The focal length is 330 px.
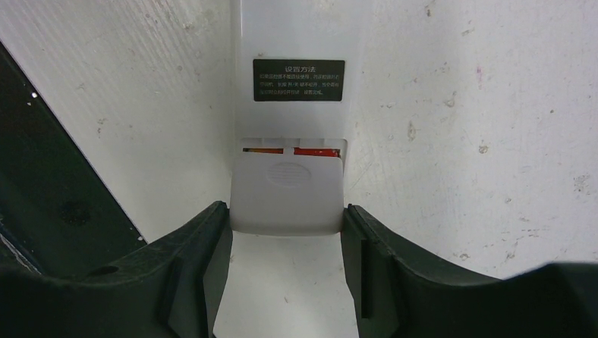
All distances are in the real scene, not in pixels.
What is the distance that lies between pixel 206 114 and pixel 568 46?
0.581 feet

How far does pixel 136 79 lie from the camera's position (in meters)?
0.143

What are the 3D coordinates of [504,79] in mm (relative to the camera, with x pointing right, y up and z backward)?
(102, 44, -164)

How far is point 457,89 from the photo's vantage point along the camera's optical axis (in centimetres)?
16.3

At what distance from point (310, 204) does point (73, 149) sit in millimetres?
116

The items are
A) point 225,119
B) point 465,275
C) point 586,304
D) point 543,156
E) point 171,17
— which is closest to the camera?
point 586,304

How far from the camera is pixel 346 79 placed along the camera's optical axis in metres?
0.137

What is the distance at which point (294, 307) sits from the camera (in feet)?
0.724

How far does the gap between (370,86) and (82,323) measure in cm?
14.3

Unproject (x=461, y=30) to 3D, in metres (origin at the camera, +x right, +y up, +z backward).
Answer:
(0.074, 0.063, -0.151)

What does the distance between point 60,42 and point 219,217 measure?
0.099 metres

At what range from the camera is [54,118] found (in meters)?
0.147

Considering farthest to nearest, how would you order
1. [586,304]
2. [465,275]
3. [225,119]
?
[225,119], [465,275], [586,304]

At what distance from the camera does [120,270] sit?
2.78 inches

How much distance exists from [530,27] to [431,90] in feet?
0.169

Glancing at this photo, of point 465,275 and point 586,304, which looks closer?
point 586,304

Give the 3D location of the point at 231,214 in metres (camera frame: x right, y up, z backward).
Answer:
(-0.028, -0.018, -0.135)

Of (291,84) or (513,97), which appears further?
(513,97)

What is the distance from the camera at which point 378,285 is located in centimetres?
9.1

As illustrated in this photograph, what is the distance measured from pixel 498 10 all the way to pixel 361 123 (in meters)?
0.078

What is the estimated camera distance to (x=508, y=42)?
155 mm

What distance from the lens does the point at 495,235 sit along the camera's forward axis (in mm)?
212

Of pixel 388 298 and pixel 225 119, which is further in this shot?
pixel 225 119
